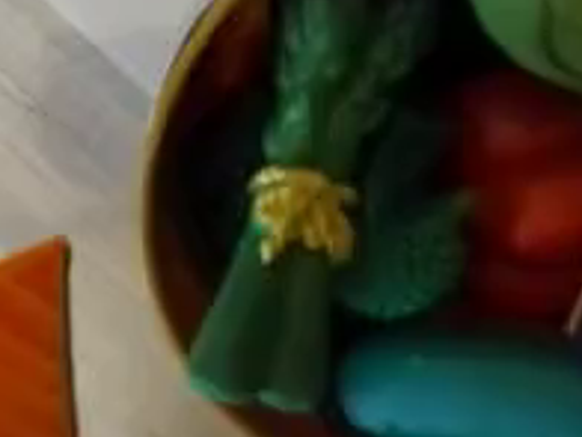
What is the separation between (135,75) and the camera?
319 millimetres

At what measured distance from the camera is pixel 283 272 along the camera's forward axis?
0.24m

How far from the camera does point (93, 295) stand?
0.33 meters

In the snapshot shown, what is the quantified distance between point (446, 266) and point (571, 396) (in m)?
0.04

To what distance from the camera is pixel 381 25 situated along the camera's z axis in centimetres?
26.0

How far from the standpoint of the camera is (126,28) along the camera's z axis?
0.32 metres

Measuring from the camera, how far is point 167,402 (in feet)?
1.13

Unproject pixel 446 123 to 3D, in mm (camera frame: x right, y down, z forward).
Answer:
(35, -22, 272)

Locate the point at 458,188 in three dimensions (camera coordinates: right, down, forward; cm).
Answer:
(3.8, -0.7, 27.2)

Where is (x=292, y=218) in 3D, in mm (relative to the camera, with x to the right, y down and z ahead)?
(0, 0, 241)

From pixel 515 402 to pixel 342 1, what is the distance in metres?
0.09

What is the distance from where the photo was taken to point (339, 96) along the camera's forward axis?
25.2cm

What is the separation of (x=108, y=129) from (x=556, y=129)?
0.12 meters

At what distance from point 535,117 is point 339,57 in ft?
0.17

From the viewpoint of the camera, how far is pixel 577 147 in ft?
0.90

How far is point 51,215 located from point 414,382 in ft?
0.44

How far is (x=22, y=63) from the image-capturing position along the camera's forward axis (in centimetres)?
31.6
